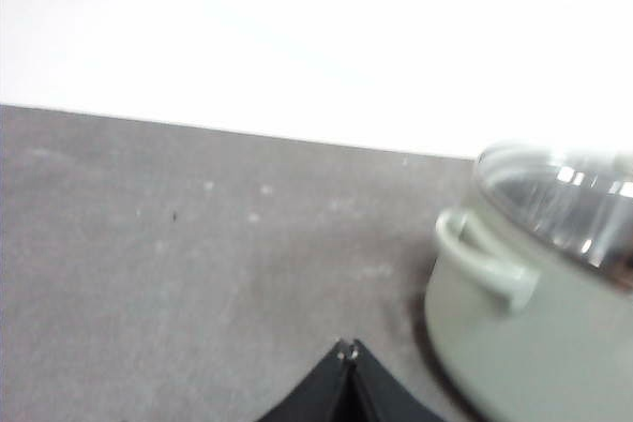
What direction, left or right, puts the gripper in line with the pot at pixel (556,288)?
Answer: right
Along the approach vector, what's the offset from the TCP to the pot?
Answer: 11.8 centimetres
